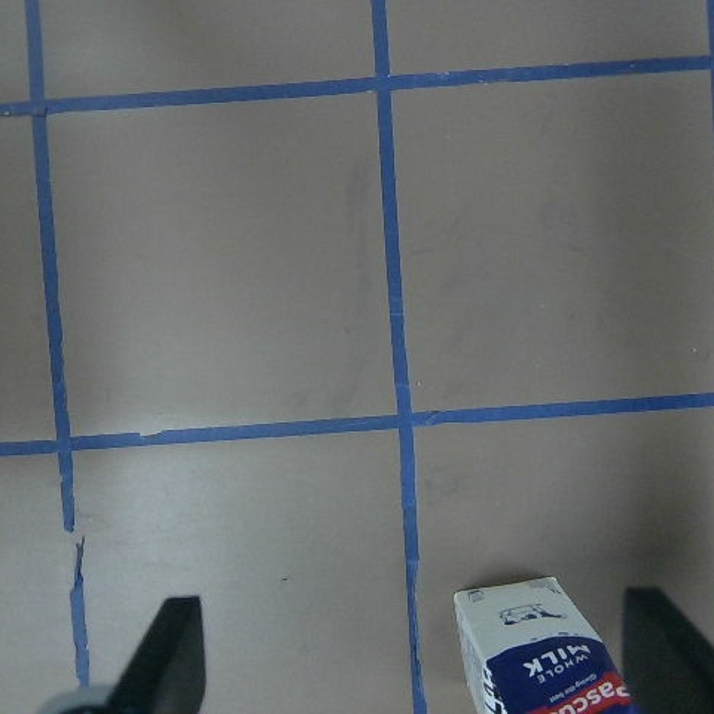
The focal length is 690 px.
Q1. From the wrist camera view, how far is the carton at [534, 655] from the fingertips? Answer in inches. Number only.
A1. 10.3

